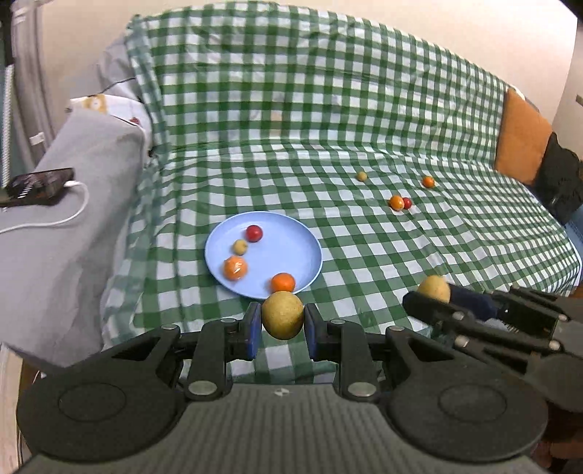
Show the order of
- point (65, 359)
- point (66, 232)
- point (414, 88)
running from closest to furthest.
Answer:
point (65, 359) < point (66, 232) < point (414, 88)

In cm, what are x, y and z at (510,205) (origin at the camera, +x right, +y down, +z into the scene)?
(86.0, -14.2, 75.5)

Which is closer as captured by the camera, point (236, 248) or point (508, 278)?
point (236, 248)

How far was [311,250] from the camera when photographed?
1.570ft

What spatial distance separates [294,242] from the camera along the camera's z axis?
49.6 centimetres

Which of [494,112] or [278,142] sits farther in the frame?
[494,112]

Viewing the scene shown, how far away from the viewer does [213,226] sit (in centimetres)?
50.3

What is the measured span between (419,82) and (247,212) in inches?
29.00

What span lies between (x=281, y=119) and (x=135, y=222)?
1.632 ft

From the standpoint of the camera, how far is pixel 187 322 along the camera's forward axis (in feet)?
1.167

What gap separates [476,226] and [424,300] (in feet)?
2.196

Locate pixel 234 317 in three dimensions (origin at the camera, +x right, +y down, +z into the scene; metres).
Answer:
(-0.071, 0.107, 0.378)

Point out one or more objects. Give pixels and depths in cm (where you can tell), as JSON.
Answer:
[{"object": "yellow-brown round fruit", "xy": [282, 315], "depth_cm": 13.0}, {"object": "orange cushion", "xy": [521, 138]}, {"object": "green checked cloth", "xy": [328, 127], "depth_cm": 77.1}, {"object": "grey armrest", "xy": [73, 204], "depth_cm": 29.2}, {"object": "red fruit", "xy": [254, 233], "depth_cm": 47.9}, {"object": "light blue plate", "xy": [291, 248], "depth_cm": 48.6}]

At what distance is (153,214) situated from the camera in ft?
1.580

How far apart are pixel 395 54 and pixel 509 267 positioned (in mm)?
717

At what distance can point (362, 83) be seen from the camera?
2.296 feet

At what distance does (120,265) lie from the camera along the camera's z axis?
1.230ft

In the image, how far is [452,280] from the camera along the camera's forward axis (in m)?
0.467
